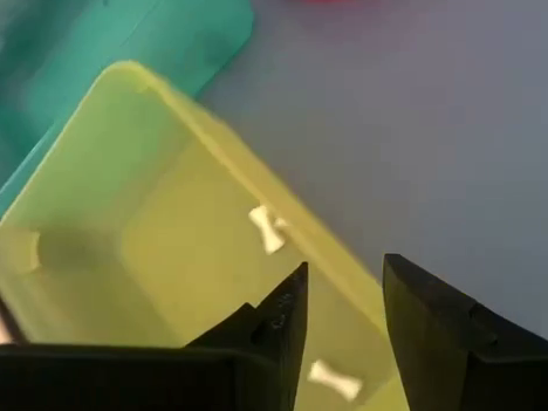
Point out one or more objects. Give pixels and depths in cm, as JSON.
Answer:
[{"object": "yellow bin", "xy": [98, 216], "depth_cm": 22.9}]

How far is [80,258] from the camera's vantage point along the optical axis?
226 mm

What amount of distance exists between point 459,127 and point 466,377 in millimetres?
137

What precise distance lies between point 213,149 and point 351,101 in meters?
0.081

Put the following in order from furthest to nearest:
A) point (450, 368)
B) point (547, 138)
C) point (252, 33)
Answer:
point (252, 33), point (547, 138), point (450, 368)

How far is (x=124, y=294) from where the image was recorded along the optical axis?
9.07 inches

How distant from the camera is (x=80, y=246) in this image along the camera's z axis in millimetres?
227

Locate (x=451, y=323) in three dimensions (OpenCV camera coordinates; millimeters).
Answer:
(31, 21, 64)

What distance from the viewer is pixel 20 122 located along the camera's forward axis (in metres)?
0.279

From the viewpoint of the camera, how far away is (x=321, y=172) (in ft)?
0.636

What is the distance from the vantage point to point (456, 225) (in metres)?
0.167

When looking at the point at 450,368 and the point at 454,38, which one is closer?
the point at 450,368

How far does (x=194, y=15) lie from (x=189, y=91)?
0.050 meters

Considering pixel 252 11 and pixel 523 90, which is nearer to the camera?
pixel 523 90

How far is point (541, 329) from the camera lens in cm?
15.2

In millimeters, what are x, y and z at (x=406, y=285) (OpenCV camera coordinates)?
(30, 18, 82)

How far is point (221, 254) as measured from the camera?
21.4cm

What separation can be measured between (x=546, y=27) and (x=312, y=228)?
5.27 inches
